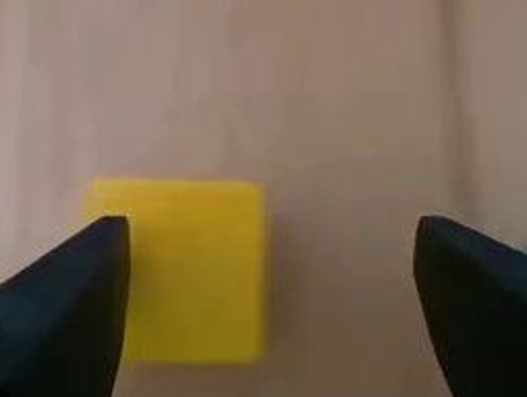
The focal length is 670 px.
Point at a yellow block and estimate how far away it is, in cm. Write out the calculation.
Position in the image: (193, 219)
Edge pixels: (177, 181), (177, 362)
Apparent span = 362 − 181 = 181 px
Physical span ≈ 2.9 cm
Distance from the camera = focal length × physical span ÷ apparent span = 670 × 2.9 ÷ 181 = 10.7 cm
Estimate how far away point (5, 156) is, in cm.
14.1
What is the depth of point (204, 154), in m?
0.14
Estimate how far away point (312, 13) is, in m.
0.15
